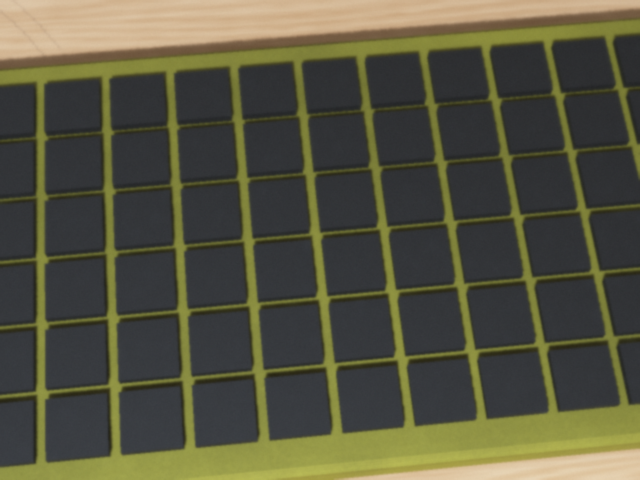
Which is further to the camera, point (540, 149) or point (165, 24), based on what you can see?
point (165, 24)

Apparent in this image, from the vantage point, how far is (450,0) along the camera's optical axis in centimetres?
34.6

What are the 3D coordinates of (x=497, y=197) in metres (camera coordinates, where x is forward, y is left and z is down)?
(0.300, -0.050, -0.012)

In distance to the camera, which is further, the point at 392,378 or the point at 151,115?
the point at 151,115

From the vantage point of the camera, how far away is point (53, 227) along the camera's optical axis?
0.967 feet

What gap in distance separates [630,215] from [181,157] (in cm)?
12.8

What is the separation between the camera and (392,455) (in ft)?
0.901

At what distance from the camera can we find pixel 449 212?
0.989 feet

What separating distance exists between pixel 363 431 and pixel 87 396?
0.237 ft

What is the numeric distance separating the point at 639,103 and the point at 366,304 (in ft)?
0.337

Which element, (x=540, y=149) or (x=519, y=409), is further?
(x=540, y=149)

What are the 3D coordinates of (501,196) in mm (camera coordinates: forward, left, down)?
(300, -51, -12)

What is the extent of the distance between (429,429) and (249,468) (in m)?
0.048

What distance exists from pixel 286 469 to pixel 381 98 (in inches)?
4.37

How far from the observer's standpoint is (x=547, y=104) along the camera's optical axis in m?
0.312

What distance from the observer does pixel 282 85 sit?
0.313 meters

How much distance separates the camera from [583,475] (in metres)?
0.287

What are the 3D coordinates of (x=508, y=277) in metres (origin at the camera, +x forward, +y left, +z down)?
(0.292, -0.052, 0.010)

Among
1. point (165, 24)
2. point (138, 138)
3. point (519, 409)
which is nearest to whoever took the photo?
point (519, 409)

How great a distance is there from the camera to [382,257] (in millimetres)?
296

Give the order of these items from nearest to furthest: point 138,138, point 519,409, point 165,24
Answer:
point 519,409 < point 138,138 < point 165,24

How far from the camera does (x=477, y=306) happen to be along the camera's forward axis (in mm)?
287

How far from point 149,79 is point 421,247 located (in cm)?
9.5
